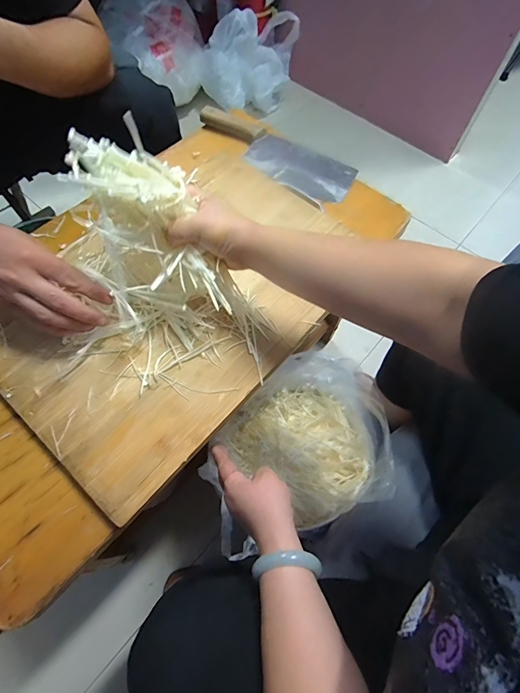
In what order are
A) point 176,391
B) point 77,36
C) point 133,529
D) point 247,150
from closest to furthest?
point 176,391, point 77,36, point 247,150, point 133,529

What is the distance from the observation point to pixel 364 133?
1.440 m

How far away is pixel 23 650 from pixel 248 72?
1791 mm

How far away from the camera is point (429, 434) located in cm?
51.5

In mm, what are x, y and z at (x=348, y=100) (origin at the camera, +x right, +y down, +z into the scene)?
(393, -1090, 1646)

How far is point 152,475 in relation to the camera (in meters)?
0.399

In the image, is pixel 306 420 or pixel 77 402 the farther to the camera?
pixel 306 420

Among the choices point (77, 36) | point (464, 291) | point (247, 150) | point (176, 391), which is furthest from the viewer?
point (247, 150)

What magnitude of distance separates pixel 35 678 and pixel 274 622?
74.1 cm

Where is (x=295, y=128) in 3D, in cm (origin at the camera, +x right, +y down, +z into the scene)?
(14.4, -88.6, 151.6)

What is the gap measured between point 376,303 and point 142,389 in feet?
0.904

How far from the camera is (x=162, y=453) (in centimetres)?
40.9

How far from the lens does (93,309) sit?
0.415 meters

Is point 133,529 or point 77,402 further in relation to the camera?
point 133,529

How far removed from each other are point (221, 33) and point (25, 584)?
167.0cm

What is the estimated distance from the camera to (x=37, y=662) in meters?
0.769

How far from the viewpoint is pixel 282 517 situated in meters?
0.400

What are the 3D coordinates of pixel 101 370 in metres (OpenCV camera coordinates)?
(-0.188, 0.028, 0.447)

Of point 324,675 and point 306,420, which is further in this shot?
point 306,420

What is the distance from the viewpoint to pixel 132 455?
1.340 ft

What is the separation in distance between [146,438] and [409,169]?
4.811 ft

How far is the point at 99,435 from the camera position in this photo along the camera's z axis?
41.3cm

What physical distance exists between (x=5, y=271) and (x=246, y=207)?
0.335 m
